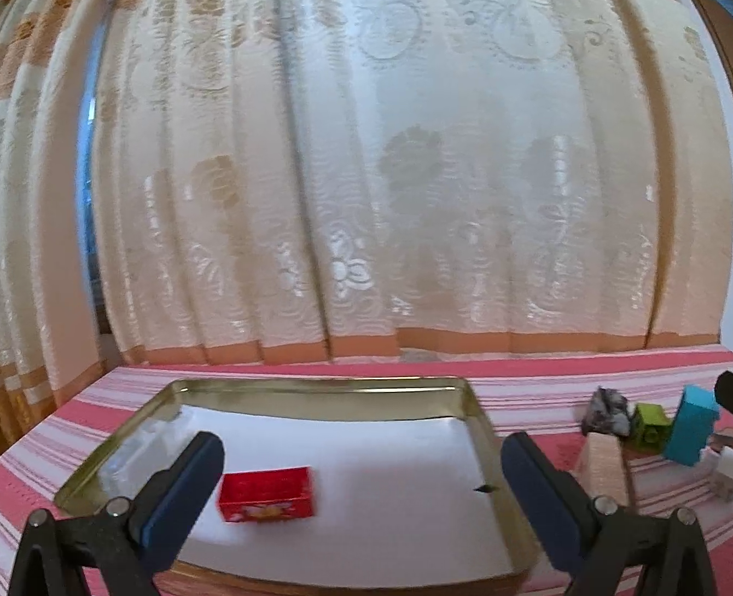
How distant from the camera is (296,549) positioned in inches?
6.03

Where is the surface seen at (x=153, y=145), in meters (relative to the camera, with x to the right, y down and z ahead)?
(-0.296, -0.227, 0.370)

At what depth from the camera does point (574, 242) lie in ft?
1.243

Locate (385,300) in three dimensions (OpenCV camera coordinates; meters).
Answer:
(0.024, 0.003, 0.415)

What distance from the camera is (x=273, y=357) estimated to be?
1.467ft

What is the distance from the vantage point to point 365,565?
14.2 cm

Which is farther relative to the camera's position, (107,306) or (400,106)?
(107,306)

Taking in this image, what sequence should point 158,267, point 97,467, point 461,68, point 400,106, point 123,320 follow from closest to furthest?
point 97,467, point 461,68, point 400,106, point 158,267, point 123,320

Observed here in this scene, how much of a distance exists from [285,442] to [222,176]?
1.140 feet

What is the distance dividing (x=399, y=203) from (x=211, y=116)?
28.9 cm

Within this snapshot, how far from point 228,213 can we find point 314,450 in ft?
1.070

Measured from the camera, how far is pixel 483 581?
8.9cm

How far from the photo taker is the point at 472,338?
1.401 ft

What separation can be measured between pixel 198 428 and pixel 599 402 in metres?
0.380

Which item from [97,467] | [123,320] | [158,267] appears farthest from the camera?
[123,320]

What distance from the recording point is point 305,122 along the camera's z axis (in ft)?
1.153

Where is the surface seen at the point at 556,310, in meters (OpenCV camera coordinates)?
(0.261, 0.010, 0.410)

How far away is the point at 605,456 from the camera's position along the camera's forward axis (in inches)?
6.43

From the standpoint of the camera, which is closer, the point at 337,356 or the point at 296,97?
the point at 296,97

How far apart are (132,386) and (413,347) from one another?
0.417 meters

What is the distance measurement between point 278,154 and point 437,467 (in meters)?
0.368

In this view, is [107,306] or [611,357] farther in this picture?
[107,306]

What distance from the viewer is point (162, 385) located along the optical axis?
395 mm
